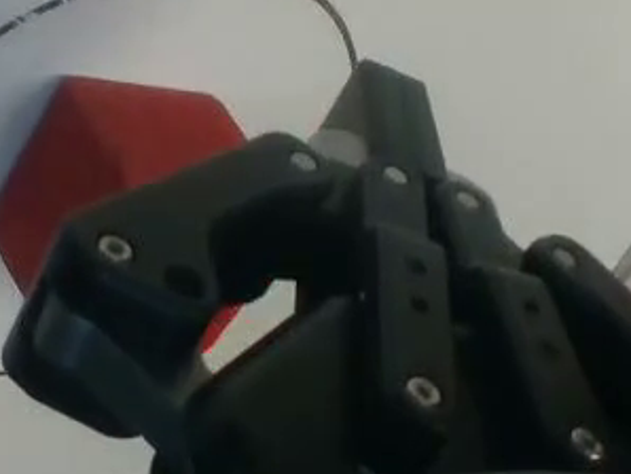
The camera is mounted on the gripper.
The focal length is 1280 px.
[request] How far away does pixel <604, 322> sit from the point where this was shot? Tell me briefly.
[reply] 17.7cm or so.
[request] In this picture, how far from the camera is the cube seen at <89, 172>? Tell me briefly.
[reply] About 28.2cm.
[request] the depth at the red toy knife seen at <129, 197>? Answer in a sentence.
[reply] This image doesn't seem to have a red toy knife in it.
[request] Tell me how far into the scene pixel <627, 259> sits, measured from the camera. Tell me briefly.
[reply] Maybe 54.1cm.
